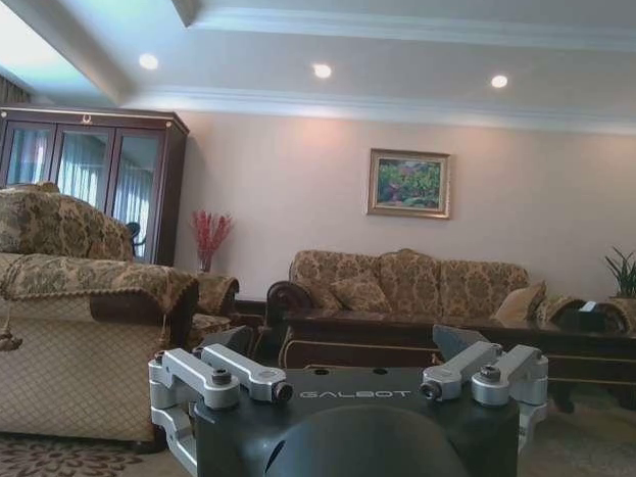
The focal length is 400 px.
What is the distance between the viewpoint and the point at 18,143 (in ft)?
11.96

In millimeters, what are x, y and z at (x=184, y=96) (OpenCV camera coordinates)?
(-1352, -1439, 4090)

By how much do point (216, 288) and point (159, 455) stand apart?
101.3 cm

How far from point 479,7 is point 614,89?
5.579ft

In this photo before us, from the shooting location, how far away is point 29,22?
2818 mm

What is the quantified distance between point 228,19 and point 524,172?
304.6 centimetres

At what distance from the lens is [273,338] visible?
2984 millimetres

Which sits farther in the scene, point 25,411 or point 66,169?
point 66,169

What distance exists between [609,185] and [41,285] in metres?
4.68

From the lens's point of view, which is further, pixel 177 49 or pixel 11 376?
pixel 177 49

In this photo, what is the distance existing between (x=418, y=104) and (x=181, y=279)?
332.0 cm

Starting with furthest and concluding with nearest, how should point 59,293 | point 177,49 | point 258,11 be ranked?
point 177,49 → point 258,11 → point 59,293

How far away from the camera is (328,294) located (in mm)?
3076

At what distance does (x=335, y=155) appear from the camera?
399.6cm

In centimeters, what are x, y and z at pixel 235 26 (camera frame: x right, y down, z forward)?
(-62.5, -161.3, 305.8)

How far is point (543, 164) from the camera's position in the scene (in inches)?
156.41

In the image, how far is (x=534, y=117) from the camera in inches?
158.62

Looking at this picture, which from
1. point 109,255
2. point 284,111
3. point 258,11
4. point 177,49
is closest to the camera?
point 109,255

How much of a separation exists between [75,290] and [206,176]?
2745 mm

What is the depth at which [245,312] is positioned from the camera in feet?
9.68

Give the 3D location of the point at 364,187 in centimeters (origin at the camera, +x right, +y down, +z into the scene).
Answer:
(46.4, -49.8, 395.1)

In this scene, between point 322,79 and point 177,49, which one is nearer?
point 177,49

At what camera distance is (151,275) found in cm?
140.2
